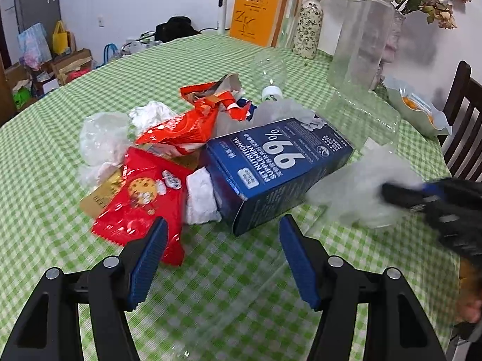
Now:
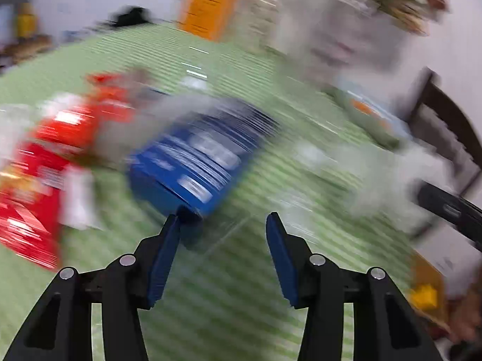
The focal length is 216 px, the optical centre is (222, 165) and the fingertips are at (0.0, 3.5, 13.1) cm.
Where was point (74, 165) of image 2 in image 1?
[183, 167]
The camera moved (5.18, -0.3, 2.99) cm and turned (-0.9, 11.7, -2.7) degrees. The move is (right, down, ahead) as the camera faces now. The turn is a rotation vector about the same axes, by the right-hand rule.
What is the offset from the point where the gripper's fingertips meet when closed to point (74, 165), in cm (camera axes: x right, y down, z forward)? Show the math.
Match in image 1: (183, 167)
Lens distortion: too large to triangulate
Estimated depth ≈ 14.6 cm
Right of the camera ≈ -12.1 cm
Down from the camera ≈ 0.0 cm
From the fingertips = (right, down, depth) - fingertips = (-12.1, 0.0, 14.6) - (0.0, 3.5, 13.1) = (-12.1, -3.5, 1.5) cm
Would the fingertips close on that exact spot? no
